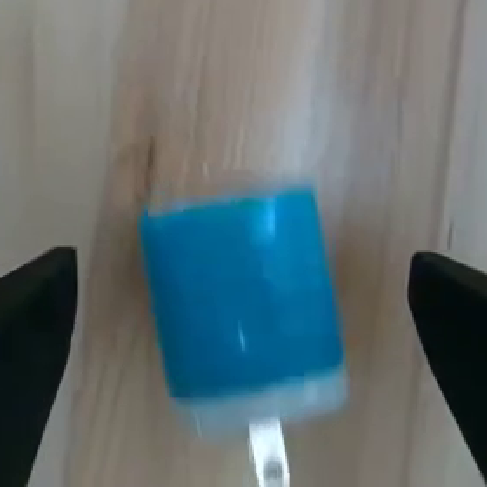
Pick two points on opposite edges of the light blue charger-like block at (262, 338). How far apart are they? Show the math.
True size ≈ 3.3 cm
Edge pixels: (162, 358), (340, 324)
Size in the image = sqrt((340 - 162)^2 + (358 - 324)^2) = 181 px
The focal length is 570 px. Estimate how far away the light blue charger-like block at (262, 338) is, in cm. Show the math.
Distance from the camera = focal length * true size / size in the image = 570 * 3.3 / 181 = 10.4 cm
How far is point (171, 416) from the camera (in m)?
0.127
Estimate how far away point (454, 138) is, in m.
0.130
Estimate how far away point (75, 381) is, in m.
0.126
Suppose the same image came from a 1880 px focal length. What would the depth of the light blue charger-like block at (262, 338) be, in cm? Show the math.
Distance from the camera = focal length * true size / size in the image = 1880 * 3.3 / 181 = 34.3 cm
